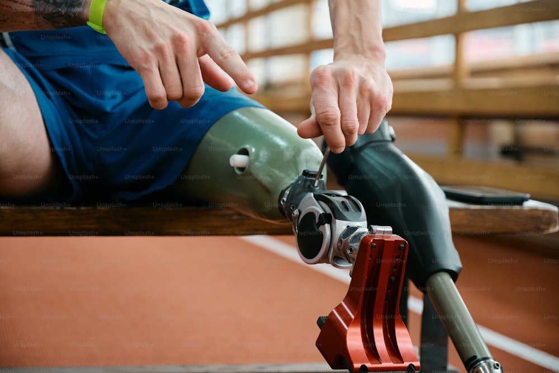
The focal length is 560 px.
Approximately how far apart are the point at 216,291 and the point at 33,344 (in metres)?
0.69

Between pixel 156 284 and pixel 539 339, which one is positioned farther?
pixel 156 284

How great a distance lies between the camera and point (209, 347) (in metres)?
1.51

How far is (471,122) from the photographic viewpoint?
3213 mm

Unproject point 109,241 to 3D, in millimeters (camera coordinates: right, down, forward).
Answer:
(-848, 276, 2809)

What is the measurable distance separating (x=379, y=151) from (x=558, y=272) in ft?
5.84

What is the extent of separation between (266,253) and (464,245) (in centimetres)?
96

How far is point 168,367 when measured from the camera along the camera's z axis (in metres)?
1.16

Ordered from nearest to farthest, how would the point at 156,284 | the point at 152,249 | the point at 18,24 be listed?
the point at 18,24, the point at 156,284, the point at 152,249

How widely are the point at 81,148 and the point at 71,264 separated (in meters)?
1.57

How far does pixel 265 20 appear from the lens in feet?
18.5

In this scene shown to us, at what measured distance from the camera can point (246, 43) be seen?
581 cm

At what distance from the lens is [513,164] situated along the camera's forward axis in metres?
2.80

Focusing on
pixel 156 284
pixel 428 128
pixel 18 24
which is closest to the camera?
pixel 18 24

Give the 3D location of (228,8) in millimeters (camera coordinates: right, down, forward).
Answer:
(-584, -2037, 6441)

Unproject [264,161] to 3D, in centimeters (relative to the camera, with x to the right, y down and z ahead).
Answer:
(-2, -3, 77)

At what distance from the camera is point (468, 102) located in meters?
3.00

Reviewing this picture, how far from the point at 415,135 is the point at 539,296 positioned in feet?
16.5

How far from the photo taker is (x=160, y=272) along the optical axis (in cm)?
225

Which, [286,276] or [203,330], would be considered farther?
[286,276]

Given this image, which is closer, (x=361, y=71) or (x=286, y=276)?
(x=361, y=71)

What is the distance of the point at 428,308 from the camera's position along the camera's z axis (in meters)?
1.16

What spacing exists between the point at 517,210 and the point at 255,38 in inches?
206
